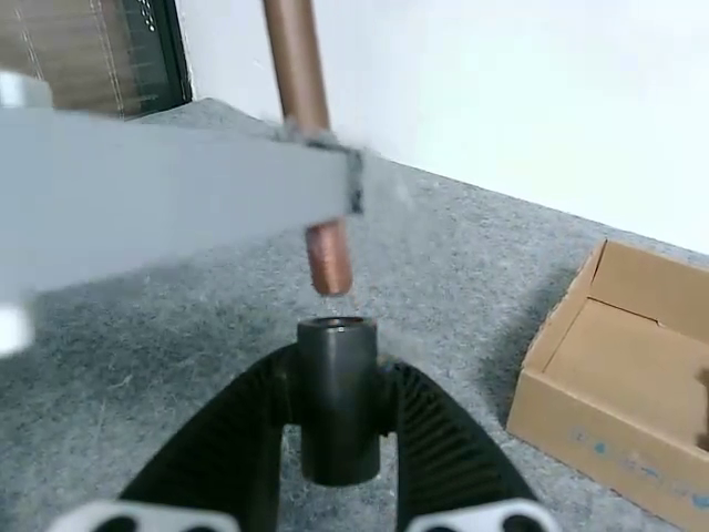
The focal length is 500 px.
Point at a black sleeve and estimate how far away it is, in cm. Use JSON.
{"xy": [335, 416], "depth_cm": 10.9}
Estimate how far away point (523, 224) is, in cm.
46.8
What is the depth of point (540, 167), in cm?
48.3
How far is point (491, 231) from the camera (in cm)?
45.9
